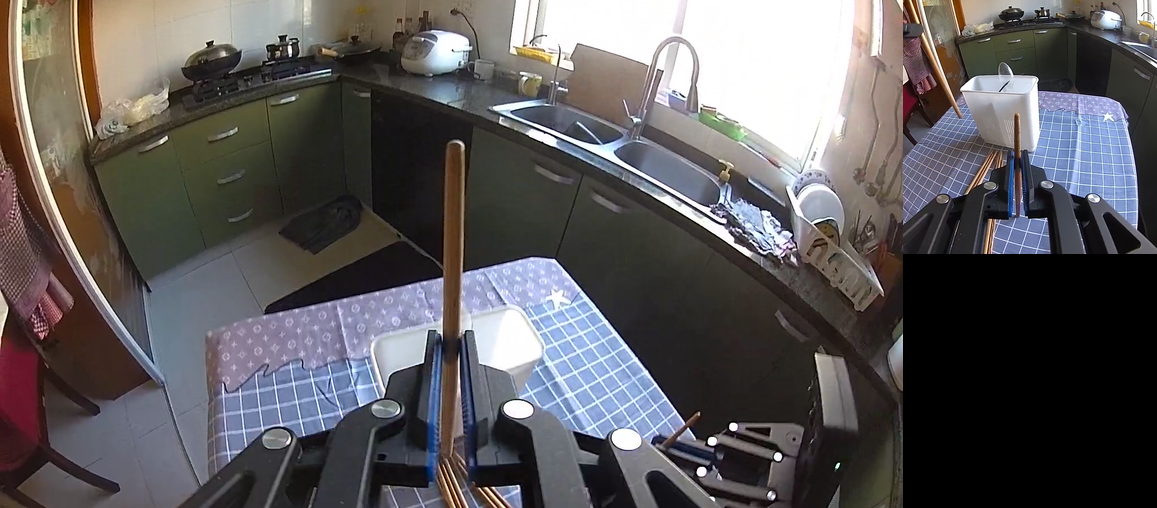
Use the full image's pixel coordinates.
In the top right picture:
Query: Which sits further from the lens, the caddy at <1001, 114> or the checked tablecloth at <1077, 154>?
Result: the checked tablecloth
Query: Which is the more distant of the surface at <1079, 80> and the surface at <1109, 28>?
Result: the surface at <1079, 80>
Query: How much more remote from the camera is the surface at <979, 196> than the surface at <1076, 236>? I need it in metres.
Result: 0.025 meters
